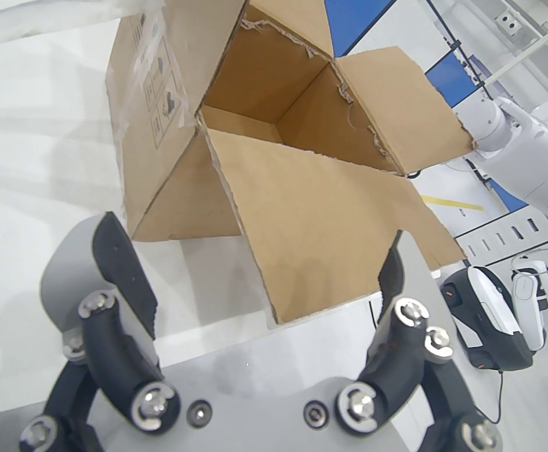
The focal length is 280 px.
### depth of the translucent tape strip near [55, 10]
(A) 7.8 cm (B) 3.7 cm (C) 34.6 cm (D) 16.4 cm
D

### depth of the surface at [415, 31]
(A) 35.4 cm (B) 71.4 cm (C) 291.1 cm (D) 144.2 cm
C

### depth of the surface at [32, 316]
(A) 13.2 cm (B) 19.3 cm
B

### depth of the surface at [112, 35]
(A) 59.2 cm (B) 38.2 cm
B

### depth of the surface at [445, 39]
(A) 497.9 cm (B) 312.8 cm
B

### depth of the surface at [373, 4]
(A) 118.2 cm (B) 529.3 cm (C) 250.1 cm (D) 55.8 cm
C

